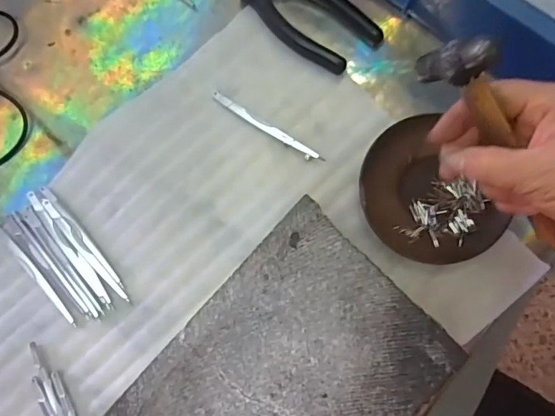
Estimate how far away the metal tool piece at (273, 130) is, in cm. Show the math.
Endpoints: (212, 95), (319, 160)
Actual size ≈ 10.3 cm
Size in pixels = sqrt((319 - 212)^2 + (160 - 95)^2) = 125 px
Focal length ≈ 440 px
Distance = focal length * actual size / size in pixels = 440 * 10.3 / 125 = 36.3 cm
